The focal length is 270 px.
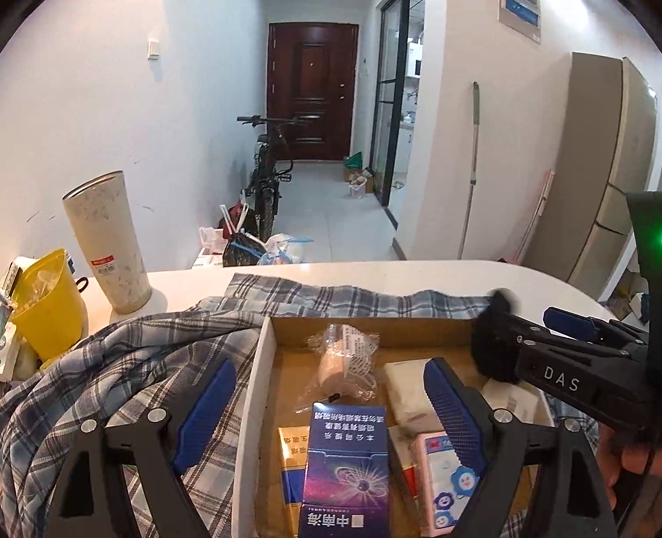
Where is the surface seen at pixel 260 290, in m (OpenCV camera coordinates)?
(-0.086, 0.026, 0.321)

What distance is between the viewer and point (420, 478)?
0.402 ft

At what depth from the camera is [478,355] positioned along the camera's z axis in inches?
7.27

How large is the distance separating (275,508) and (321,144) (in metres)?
4.069

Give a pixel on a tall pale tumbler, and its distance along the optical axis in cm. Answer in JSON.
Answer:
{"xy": [107, 239], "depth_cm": 21.7}

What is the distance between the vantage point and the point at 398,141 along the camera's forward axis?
94.30 inches

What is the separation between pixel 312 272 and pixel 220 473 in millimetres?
270

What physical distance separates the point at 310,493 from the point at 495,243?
1798 millimetres

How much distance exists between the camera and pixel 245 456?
13.2 centimetres

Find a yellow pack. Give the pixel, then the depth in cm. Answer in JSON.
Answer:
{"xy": [293, 463], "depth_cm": 14.0}

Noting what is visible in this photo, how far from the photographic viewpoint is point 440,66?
97.4 cm

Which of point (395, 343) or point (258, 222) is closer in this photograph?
point (395, 343)

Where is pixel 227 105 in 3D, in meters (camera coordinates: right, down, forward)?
(-0.801, -1.286, 1.716)

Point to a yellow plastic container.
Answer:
[49, 301]

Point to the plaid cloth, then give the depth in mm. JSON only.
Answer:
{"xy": [110, 363], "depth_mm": 168}

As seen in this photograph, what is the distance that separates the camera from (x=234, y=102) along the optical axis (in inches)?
73.72

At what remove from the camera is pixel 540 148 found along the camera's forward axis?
115.8 cm

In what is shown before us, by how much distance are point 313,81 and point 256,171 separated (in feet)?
5.512

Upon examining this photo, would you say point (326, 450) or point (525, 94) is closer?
point (326, 450)

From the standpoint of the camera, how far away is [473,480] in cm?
11.0
